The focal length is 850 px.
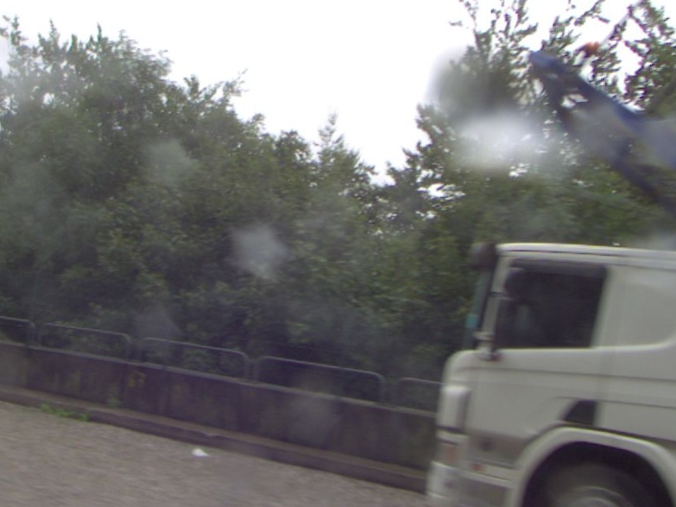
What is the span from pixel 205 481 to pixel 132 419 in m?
3.72

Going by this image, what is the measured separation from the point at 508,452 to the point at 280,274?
841 centimetres

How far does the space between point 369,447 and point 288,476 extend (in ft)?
5.89

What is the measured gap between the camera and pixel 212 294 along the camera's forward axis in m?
16.9

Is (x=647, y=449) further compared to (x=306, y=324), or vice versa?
(x=306, y=324)

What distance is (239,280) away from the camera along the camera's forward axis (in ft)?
62.1

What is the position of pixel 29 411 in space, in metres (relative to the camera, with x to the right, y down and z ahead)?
(-4.62, 2.26, 12.14)

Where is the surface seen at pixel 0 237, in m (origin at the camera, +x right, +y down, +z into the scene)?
(-7.81, -0.37, 18.95)

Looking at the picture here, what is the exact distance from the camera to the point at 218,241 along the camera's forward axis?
18022 mm

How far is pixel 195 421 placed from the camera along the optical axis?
12.3 metres

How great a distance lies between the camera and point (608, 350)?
23.2ft

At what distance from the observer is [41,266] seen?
18.4 metres

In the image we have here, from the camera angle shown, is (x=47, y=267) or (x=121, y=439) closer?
(x=121, y=439)

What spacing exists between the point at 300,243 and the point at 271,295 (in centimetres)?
109

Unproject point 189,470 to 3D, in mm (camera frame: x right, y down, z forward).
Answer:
(-1626, 2287, 9091)

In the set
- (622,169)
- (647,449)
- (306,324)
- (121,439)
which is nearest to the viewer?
(647,449)

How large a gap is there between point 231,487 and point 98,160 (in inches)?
514

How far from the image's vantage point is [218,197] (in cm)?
1841

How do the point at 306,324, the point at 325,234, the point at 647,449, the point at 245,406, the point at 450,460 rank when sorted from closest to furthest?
the point at 647,449
the point at 450,460
the point at 245,406
the point at 306,324
the point at 325,234

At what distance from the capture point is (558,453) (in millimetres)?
7038

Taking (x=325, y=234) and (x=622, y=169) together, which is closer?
(x=622, y=169)

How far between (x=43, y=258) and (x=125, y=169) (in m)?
2.86

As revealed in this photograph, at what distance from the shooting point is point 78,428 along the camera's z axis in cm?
1100
